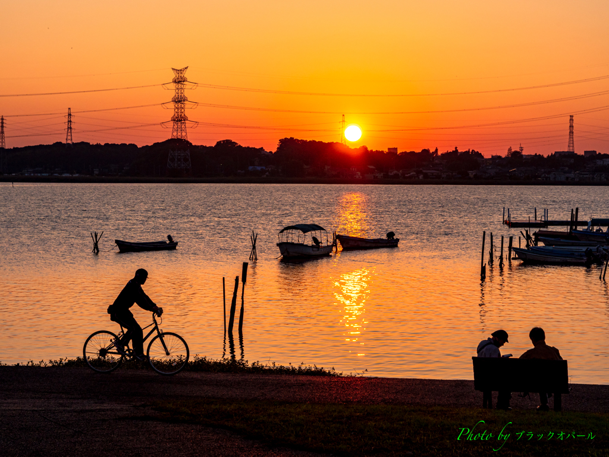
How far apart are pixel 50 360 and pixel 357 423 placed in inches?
495

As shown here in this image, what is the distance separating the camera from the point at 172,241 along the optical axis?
69.4 meters

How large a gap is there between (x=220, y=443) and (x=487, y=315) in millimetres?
24145

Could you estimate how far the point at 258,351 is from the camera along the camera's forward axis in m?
23.2

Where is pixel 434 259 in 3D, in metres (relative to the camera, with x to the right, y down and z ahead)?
(13.14, 3.10, 59.50)

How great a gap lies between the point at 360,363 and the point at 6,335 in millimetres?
15226

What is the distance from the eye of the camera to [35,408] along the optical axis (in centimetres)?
1212

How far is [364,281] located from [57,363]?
96.1ft

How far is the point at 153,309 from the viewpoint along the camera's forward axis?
49.1 feet

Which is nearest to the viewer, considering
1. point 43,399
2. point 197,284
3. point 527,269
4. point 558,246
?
point 43,399

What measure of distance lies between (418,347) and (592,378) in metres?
6.67

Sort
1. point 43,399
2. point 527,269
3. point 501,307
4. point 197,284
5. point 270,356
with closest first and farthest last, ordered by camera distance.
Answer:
1. point 43,399
2. point 270,356
3. point 501,307
4. point 197,284
5. point 527,269

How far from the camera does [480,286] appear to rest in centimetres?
4191

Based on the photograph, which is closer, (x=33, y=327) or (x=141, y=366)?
(x=141, y=366)

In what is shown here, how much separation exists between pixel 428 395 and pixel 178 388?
20.3 feet

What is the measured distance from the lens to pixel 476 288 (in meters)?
41.0

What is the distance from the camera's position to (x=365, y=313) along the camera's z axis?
104ft

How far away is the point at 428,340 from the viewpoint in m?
25.2

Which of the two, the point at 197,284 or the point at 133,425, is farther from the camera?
the point at 197,284

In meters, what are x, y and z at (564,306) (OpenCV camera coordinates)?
(15.17, 4.56, 34.31)

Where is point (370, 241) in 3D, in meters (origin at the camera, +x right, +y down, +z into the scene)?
(8.08, 1.63, 71.69)

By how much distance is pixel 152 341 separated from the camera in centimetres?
1600

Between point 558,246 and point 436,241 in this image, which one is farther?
point 436,241
